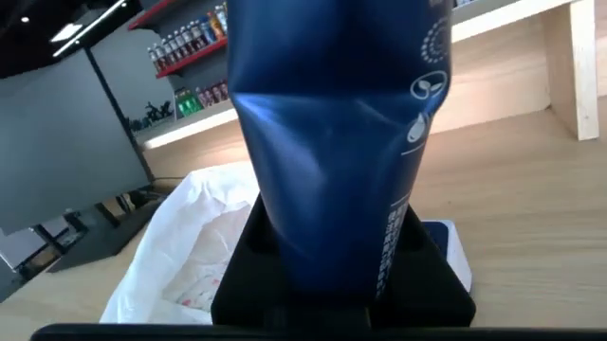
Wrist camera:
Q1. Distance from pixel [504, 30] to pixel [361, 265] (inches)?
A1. About 18.7 inches.

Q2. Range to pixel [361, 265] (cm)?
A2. About 6.5 centimeters.

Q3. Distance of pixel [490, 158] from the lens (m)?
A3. About 0.408 meters.

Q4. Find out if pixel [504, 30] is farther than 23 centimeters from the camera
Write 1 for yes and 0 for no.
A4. 1

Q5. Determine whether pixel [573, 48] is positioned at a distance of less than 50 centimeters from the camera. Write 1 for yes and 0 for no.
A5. 1

